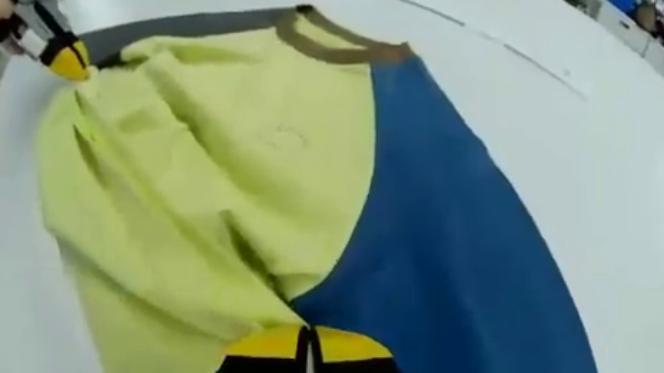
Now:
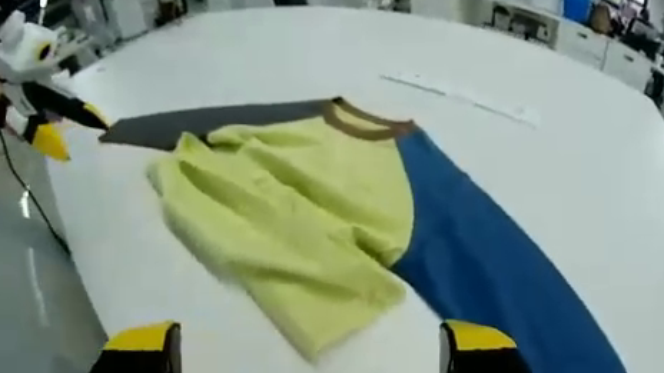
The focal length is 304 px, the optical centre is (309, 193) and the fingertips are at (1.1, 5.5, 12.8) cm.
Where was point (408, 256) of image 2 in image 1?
[328, 288]
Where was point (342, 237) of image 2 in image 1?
[207, 233]
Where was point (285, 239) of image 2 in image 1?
[126, 221]
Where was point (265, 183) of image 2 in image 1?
[146, 117]
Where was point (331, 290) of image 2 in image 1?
[169, 321]
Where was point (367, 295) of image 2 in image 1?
[224, 339]
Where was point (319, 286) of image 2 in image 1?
[152, 310]
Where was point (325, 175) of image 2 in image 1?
[235, 107]
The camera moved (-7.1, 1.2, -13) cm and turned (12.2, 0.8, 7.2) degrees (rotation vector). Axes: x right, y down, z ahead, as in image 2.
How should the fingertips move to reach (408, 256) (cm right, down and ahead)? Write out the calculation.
Same point in image 1: (328, 288)
Lens distortion: small
Without the rotation = (328, 288) rotated by (-12.2, -0.8, -7.2) degrees = (343, 362)
Shift in y = 362 - 256 = 106 px
Pixels from centre = 362 - 193 = 169 px
Depth = (focal length · move down - pixels from centre · move ahead) / shift = (304 · 1.2 - 169 · (-13)) / 106 = (364.8 - (-2197)) / 106 = 2561.8 / 106 = 24.2 cm
Right of the camera ≈ 8.3 cm
Down from the camera ≈ 5.3 cm
Offset = (right, down, depth) - fingertips = (8.3, 5.3, 24.2) - (1.1, 5.5, 12.8) = (7.2, -0.2, 11.4) cm
Would closing now pinch that exact spot? no
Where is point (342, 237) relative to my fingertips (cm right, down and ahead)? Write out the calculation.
Same point in image 1: (207, 233)
Lens distortion: small
Without the rotation = (207, 233) rotated by (-12.2, -0.8, -7.2) degrees = (207, 316)
Shift in x = 207 - 342 = -135 px
Pixels from centre = 207 - 309 = -102 px
Depth = (focal length · move right - pixels from centre · move ahead) / shift = (304 · (-7.1) - (-102) · (-13)) / (-135) = (-2158.4 - 1326) / (-135) = -3484.4 / (-135) = 25.8 cm
Right of the camera ≈ 2.8 cm
Down from the camera ≈ 3.9 cm
Offset = (right, down, depth) - fingertips = (2.8, 3.9, 25.8) - (1.1, 5.5, 12.8) = (1.7, -1.6, 13.0) cm
Would closing now pinch that exact spot? no
